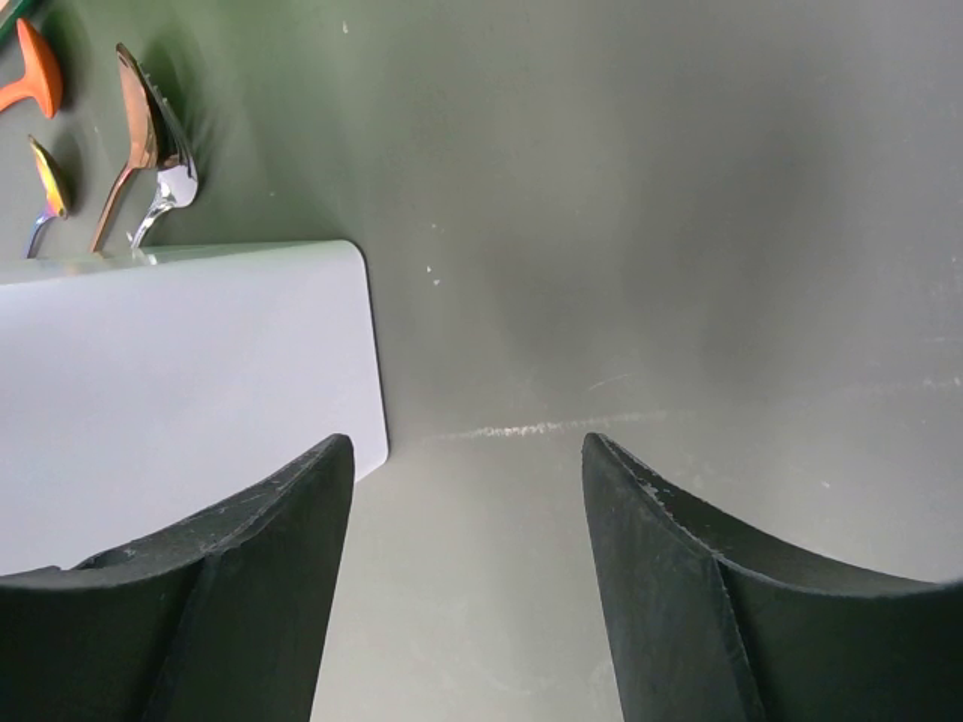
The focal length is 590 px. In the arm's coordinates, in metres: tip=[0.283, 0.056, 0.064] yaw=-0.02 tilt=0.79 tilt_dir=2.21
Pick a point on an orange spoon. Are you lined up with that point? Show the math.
Orange spoon: at (41, 83)
Spot straight below the gripper: (553, 390)
Gap right in the image: about -0.252 m
Gap up in the image: about 0.110 m
Image right, in the arm's axes = (cos(yaw), sin(yaw)) = (cos(-0.02), sin(-0.02)) = (1.000, -0.020)
Image up, in the arm's axes = (-sin(yaw), cos(yaw)) = (0.020, 1.000)
Move = gap right * image right + gap up * image up = -0.252 * (1.000, -0.020) + 0.110 * (0.020, 1.000) = (-0.250, 0.115) m
Target = tip + move = (0.283, 0.056) + (-0.250, 0.115) = (0.033, 0.171) m
Length of the move = sqrt((-0.250)^2 + 0.115^2) = 0.275 m
Lined up (within 0.02 m)? 0.275 >= 0.02, so no
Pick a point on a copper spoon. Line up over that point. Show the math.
Copper spoon: at (145, 121)
Spot straight below the gripper: (553, 390)
Gap right in the image: about -0.182 m
Gap up in the image: about 0.090 m
Image right, in the arm's axes = (cos(yaw), sin(yaw)) = (cos(-0.02), sin(-0.02)) = (1.000, -0.020)
Image up, in the arm's axes = (-sin(yaw), cos(yaw)) = (0.020, 1.000)
Move = gap right * image right + gap up * image up = -0.182 * (1.000, -0.020) + 0.090 * (0.020, 1.000) = (-0.180, 0.094) m
Target = tip + move = (0.283, 0.056) + (-0.180, 0.094) = (0.103, 0.150) m
Length of the move = sqrt((-0.180)^2 + 0.094^2) = 0.203 m
Lined up before the move (within 0.02 m)? 0.203 >= 0.02, so no
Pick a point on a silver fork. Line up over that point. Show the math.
Silver fork: at (178, 181)
Spot straight below the gripper: (553, 390)
Gap right in the image: about -0.170 m
Gap up in the image: about 0.067 m
Image right, in the arm's axes = (cos(yaw), sin(yaw)) = (cos(-0.02), sin(-0.02)) = (1.000, -0.020)
Image up, in the arm's axes = (-sin(yaw), cos(yaw)) = (0.020, 1.000)
Move = gap right * image right + gap up * image up = -0.170 * (1.000, -0.020) + 0.067 * (0.020, 1.000) = (-0.169, 0.070) m
Target = tip + move = (0.283, 0.056) + (-0.169, 0.070) = (0.114, 0.126) m
Length of the move = sqrt((-0.169)^2 + 0.070^2) = 0.183 m
Lined up before the move (within 0.02 m)? 0.183 >= 0.02, so no
